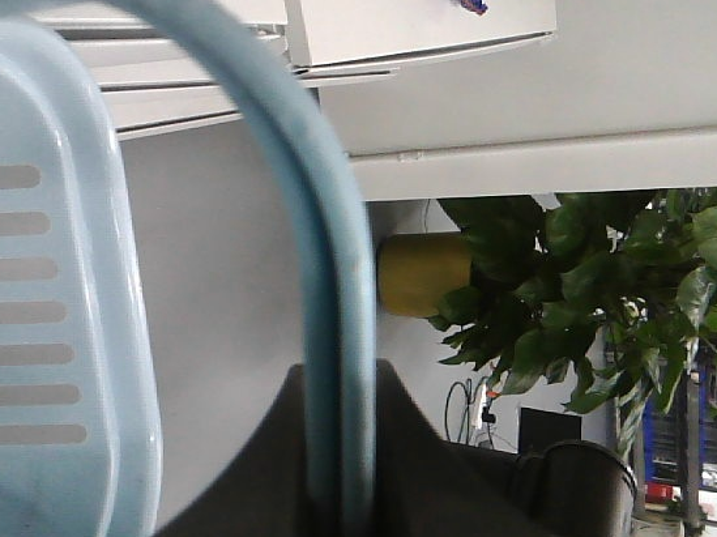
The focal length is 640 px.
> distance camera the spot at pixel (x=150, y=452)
10.0in
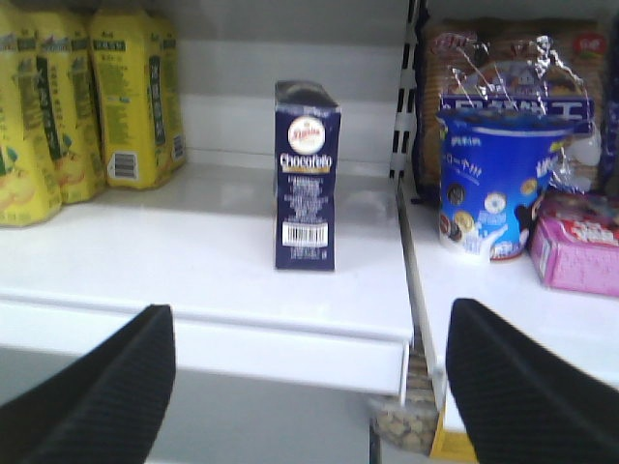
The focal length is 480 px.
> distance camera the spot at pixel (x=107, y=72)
18.4in
